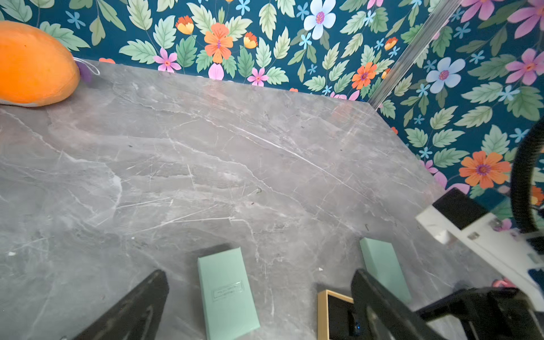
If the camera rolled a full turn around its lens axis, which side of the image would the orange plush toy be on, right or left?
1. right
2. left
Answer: 2. left
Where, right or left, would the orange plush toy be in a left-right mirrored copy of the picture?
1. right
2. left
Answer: 1. right
